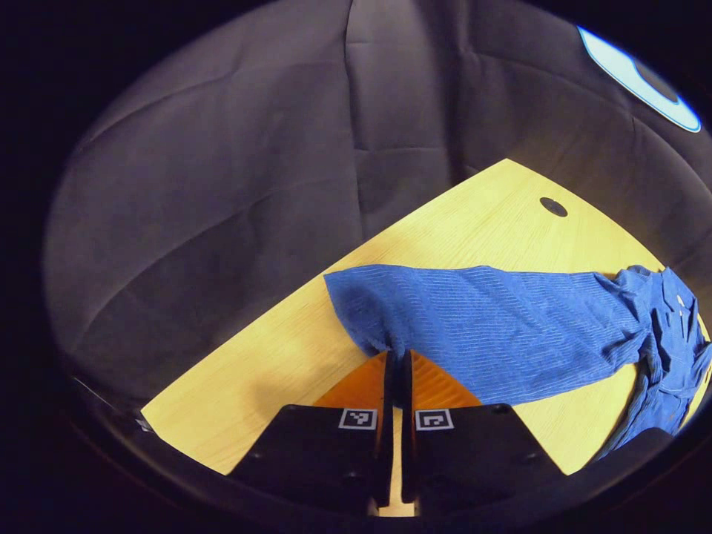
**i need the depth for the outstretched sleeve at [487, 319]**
17.2 centimeters.

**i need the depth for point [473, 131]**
42.0 centimeters.

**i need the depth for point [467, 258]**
22.3 centimeters.

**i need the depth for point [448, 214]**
27.2 centimeters.

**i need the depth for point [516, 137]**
34.9 centimeters.

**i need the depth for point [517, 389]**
12.4 centimeters.

